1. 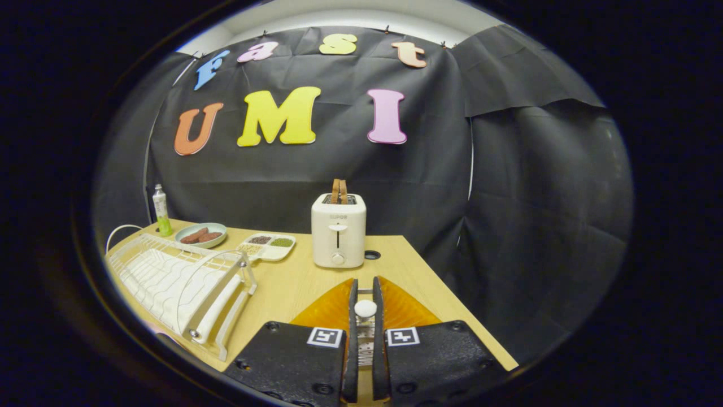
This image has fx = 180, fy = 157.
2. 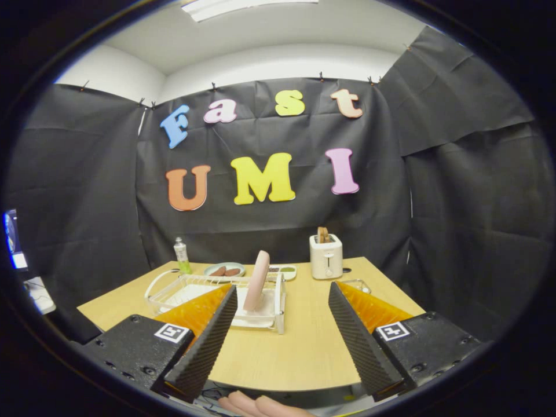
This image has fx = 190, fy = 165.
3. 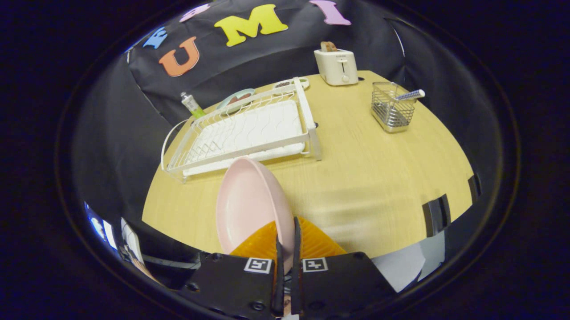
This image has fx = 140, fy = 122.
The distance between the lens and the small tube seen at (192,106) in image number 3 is four hundred ninety-three millimetres.
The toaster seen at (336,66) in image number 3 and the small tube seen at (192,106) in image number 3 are six hundred twenty-five millimetres apart.
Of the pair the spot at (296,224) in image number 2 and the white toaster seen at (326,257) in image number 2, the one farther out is the spot at (296,224) in image number 2.
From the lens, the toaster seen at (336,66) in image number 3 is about three hundred fifty-one millimetres away.
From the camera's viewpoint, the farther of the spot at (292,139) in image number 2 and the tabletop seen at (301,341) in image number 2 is the spot at (292,139) in image number 2.
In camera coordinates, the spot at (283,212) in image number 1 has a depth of six hundred sixty-nine millimetres.
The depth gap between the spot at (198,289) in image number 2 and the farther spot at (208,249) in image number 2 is four hundred fifty-one millimetres.
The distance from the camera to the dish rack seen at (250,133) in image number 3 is three hundred seventy millimetres.
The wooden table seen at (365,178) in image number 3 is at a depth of two hundred twenty-two millimetres.
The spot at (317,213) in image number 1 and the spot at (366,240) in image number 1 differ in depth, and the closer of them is the spot at (317,213) in image number 1.
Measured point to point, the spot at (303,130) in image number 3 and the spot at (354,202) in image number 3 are two hundred eleven millimetres apart.
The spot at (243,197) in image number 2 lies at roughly one thousand thirty-five millimetres from the camera.
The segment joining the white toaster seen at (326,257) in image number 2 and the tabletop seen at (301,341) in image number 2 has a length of three hundred ninety-six millimetres.
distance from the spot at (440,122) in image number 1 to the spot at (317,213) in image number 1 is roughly seven hundred thirty-five millimetres
